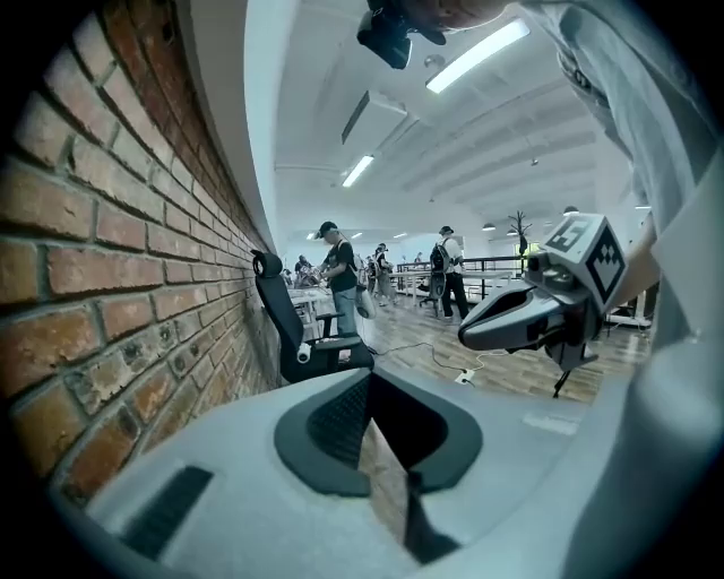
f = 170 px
[request] Camera-to-point (x=283, y=214) range? Roughly is fine. Don't use digits.
[reply] three hundred eighty-seven centimetres
[request] the camera and point (x=224, y=336) more than 30 centimetres apart?
[reply] yes
[request] Which of point (x=429, y=158) and point (x=285, y=329) is at the greater distance from the camera?
[reply] point (x=429, y=158)
[request] Point (x=232, y=388) from point (x=283, y=214), distance? Roughly is fine. Don't use digits.
[reply] four hundred thirty-eight centimetres
